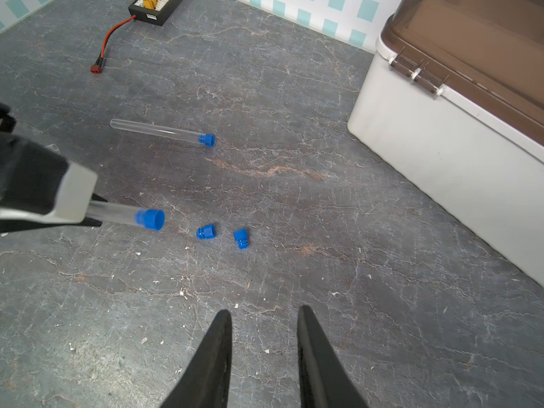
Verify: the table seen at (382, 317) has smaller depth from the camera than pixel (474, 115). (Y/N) N
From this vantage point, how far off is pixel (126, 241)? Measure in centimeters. Close to 27.8 cm.
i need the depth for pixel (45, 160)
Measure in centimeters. Estimated at 11.4 cm.
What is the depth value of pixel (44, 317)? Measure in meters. 0.242 m, roughly.
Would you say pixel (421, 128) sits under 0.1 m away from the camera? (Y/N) N
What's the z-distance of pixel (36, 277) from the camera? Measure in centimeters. Close to 25.6 cm.
